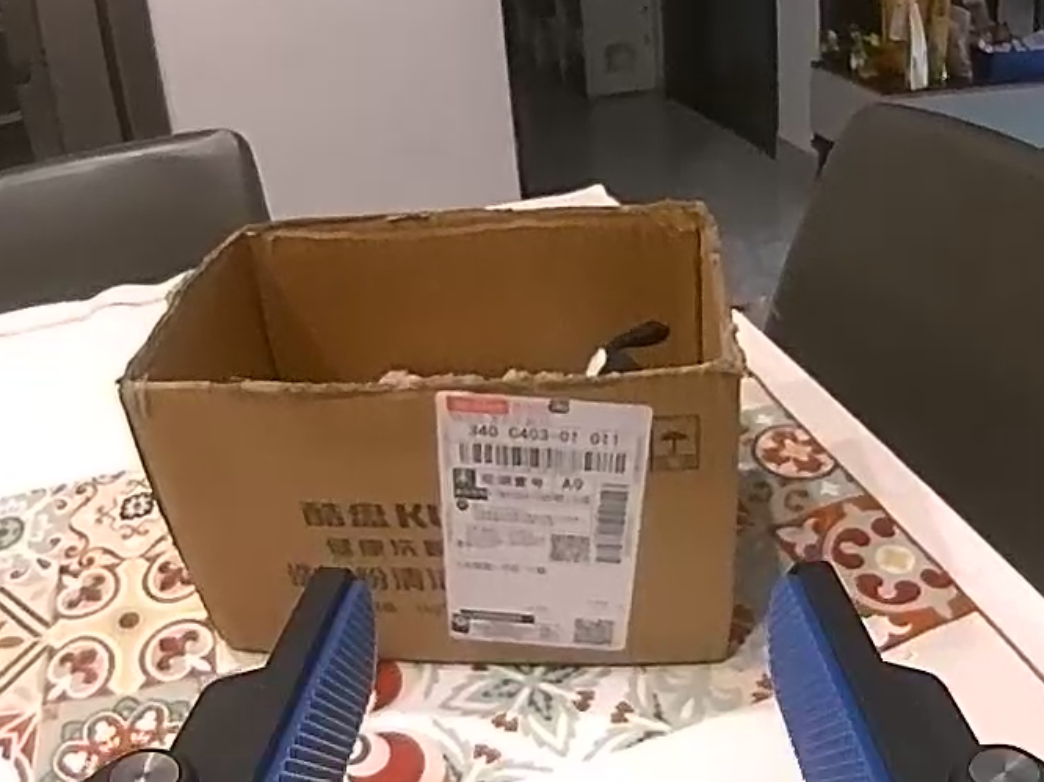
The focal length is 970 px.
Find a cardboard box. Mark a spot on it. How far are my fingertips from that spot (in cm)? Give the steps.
Where the fingertips would meet: pixel (576, 600), depth ~ 12.9 cm
Cardboard box: pixel (377, 395), depth ~ 32.7 cm
Forward = object depth - fingertip depth = 32.7 - 12.9 = 19.8 cm
Right of the fingertips ~ -6.7 cm
Down from the fingertips ~ -1.5 cm
Straight-line distance = sqrt(forward**2 + right**2 + down**2) = sqrt(19.8**2 + (-6.7)**2 + (-1.5)**2) = 21.0 cm
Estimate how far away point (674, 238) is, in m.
0.44
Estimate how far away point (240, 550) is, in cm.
37.2
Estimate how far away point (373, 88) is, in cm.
157.7
